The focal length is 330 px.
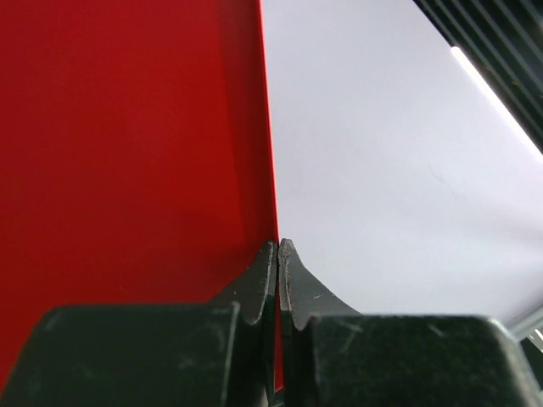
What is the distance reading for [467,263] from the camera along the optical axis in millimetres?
777

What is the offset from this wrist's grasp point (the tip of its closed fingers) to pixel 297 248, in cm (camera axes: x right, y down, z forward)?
(5.0, 8.6, 64.4)

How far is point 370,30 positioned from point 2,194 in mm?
774

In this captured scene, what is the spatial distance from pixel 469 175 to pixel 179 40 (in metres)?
0.79

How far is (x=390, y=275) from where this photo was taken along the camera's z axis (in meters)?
0.78

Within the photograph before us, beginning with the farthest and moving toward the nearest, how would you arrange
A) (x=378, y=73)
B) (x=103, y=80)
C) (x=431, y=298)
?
(x=431, y=298), (x=378, y=73), (x=103, y=80)

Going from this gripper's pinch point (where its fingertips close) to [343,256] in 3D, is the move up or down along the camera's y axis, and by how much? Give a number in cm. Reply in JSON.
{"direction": "down", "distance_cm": 10.5}

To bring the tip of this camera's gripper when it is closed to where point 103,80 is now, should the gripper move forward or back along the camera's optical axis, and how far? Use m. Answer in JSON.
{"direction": "back", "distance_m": 0.018}

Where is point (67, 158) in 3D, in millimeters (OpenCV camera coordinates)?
(-85, -18, 133)

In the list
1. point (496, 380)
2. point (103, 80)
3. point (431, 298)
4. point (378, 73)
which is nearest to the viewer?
point (496, 380)

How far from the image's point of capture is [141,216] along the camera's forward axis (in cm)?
14.2

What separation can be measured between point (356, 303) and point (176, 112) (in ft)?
2.47

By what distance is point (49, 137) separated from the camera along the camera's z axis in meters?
0.13

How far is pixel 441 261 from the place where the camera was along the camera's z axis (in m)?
0.78

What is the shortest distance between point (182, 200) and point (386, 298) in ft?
2.46

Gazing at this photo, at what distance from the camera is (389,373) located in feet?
0.10

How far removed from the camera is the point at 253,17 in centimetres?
13.2

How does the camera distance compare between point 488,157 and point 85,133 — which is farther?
point 488,157

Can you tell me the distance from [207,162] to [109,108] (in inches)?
1.74

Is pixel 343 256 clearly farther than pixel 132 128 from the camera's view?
Yes

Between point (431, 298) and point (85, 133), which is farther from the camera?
point (431, 298)

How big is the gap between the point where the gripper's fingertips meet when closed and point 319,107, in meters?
0.66

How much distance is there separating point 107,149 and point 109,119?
0.01 m

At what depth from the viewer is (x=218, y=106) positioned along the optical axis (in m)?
0.14

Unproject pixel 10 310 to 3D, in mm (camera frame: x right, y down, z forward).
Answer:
(-117, 47, 145)

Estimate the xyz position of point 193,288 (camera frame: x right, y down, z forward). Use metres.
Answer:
(-0.037, 0.038, 0.149)

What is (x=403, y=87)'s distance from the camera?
0.73 m
